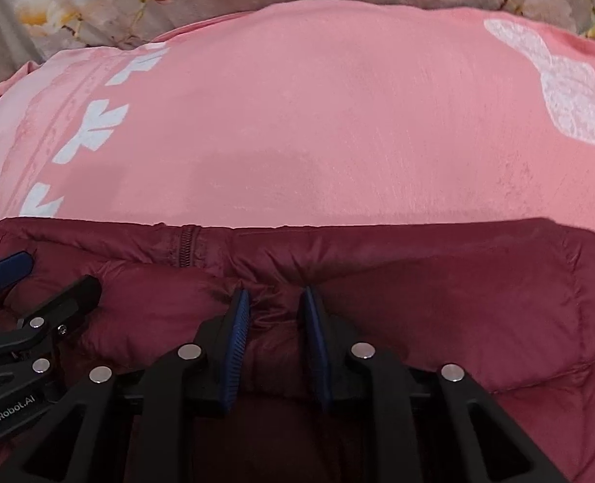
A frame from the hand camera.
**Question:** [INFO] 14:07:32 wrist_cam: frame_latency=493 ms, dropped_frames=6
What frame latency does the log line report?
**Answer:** 493 ms

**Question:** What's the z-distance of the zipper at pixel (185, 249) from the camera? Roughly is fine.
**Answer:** The z-distance from the camera to the zipper at pixel (185, 249) is 130 millimetres.

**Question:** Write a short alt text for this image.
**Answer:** Black gripper jaws with blue inner pads reach toward a quilted maroon garment lying in front of pink fabric with white bow shapes.

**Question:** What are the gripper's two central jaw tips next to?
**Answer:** They are next to a bunched-up part of the dark red puffy fabric.

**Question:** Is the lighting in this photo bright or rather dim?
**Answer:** Rather dim, especially toward the bottom

